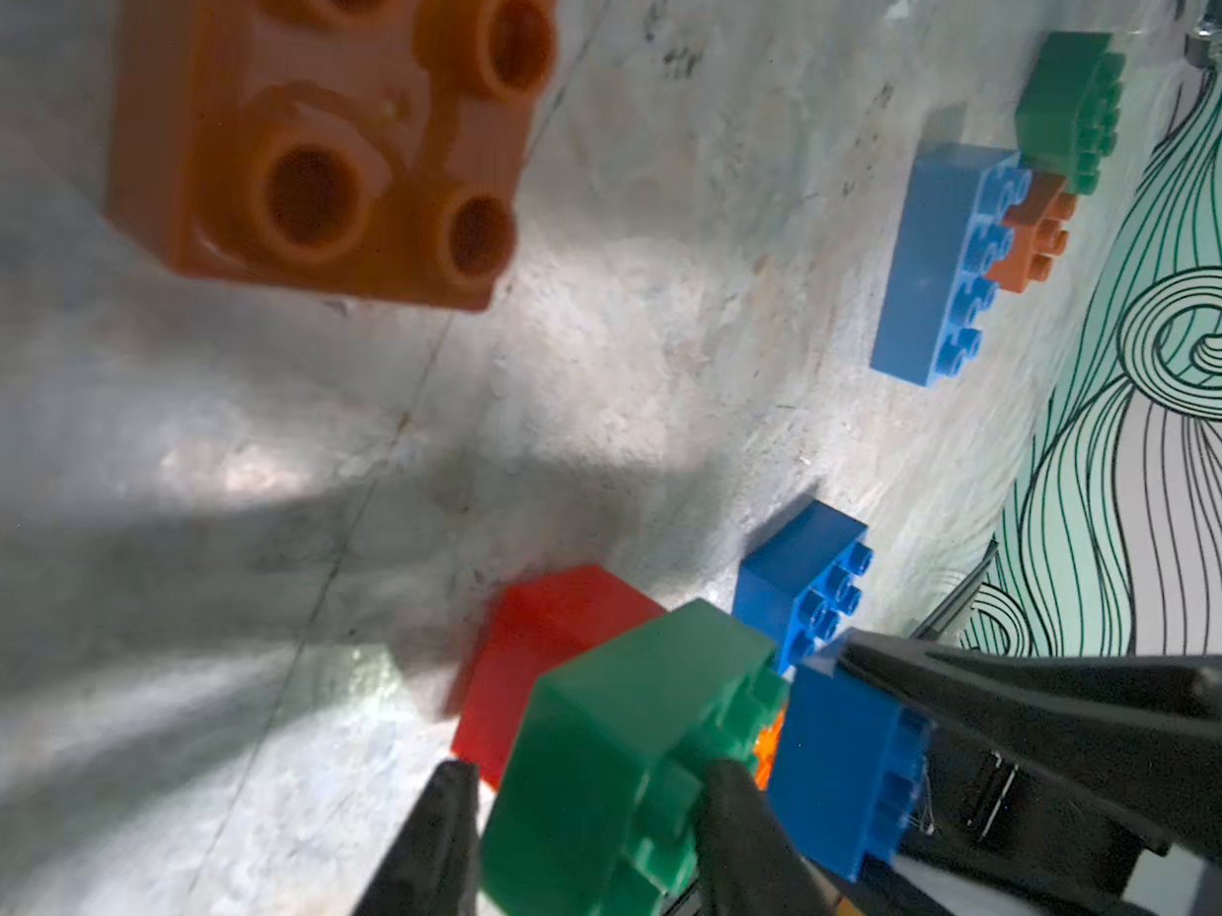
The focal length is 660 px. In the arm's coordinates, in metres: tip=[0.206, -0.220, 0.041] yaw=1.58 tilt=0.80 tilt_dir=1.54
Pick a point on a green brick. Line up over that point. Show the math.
Green brick: pixel (670, 701)
Spot straight below the gripper: (589, 782)
Gap right in the image: about 0.014 m
Gap up in the image: about 0.006 m
Image right, in the arm's axes = (cos(yaw), sin(yaw)) = (cos(1.58), sin(1.58)) = (-0.009, 1.000)
Image up, in the arm's axes = (-sin(yaw), cos(yaw)) = (-1.000, -0.009)
Move = gap right * image right + gap up * image up = 0.014 * (-0.009, 1.000) + 0.006 * (-1.000, -0.009) = (-0.006, 0.014) m
Goal = tip + move = (0.206, -0.220) + (-0.006, 0.014) = (0.200, -0.206) m
Distance to move = sqrt((-0.006)^2 + 0.014^2) = 0.015 m
Lined up to begin with (within 0.02 m)? 0.015 < 0.02, so yes
